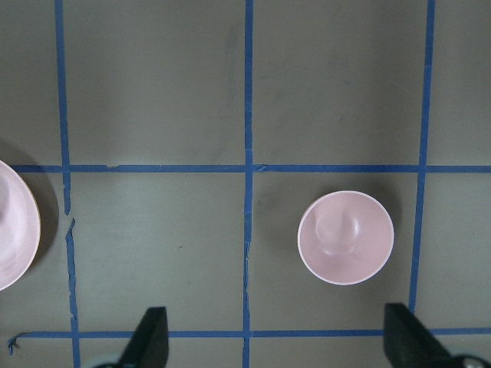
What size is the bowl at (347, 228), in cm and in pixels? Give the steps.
True size ≈ 12.2 cm
Edges: (298, 238), (393, 238)
Size in pixels = 393 − 298 = 95 px
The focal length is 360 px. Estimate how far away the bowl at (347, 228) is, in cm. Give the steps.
Distance from the camera = focal length × true size / size in pixels = 360 × 12.2 / 95 = 46.2 cm
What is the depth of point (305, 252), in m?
0.471
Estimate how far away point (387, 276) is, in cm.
51.1
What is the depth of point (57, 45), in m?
0.456
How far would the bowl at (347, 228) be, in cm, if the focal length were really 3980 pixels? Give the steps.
Distance from the camera = focal length × true size / size in pixels = 3980 × 12.2 / 95 = 511.1 cm
